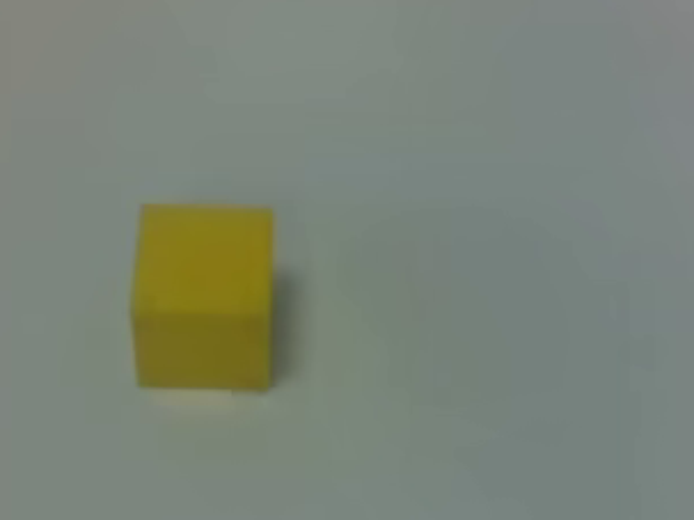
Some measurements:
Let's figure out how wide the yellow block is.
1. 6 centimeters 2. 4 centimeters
2
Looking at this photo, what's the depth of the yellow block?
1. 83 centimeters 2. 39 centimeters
2
